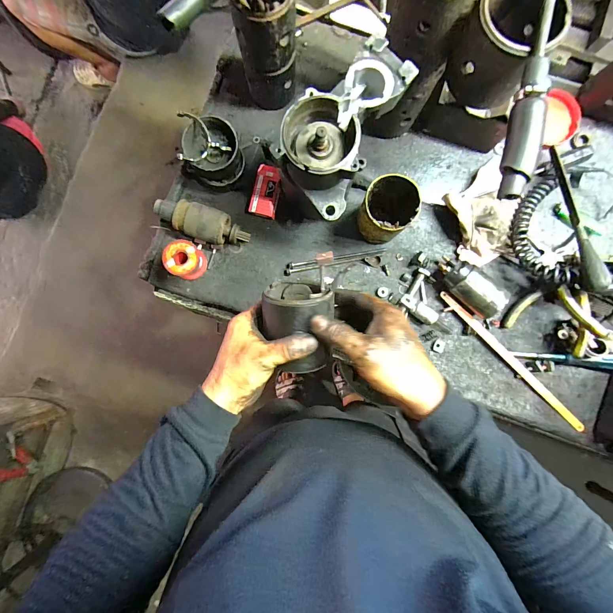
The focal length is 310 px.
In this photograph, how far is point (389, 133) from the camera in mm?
495

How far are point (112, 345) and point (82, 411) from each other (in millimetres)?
254

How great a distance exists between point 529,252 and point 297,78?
1.516ft

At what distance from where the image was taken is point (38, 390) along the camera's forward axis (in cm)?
110.6

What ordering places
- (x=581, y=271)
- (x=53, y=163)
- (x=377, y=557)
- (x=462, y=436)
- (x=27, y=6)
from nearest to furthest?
(x=377, y=557) < (x=462, y=436) < (x=581, y=271) < (x=27, y=6) < (x=53, y=163)

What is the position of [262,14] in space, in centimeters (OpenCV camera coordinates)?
(-5.0, -32.9, 35.1)

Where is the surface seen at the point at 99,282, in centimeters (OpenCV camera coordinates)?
(-79.8, -9.2, 119.6)

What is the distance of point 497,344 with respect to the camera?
1.642 feet

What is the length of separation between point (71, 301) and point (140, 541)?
122.9 centimetres

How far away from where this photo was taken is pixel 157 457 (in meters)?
0.29

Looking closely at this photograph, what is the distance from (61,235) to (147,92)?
26.26 inches

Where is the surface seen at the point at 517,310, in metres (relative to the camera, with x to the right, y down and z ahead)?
(0.336, 0.007, 0.494)

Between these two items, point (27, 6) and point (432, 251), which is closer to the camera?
point (432, 251)

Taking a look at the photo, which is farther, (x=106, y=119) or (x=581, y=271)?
(x=106, y=119)

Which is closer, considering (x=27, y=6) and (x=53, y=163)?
(x=27, y=6)

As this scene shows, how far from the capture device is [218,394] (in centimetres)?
31.5

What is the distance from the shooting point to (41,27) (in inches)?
45.09

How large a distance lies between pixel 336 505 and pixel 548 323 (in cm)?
47.2

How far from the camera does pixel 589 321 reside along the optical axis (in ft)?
1.43

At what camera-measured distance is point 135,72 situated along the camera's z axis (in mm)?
1268

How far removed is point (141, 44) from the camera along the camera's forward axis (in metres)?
1.28

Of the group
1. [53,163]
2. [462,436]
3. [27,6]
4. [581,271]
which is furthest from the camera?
[53,163]

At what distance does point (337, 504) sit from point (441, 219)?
0.45 m
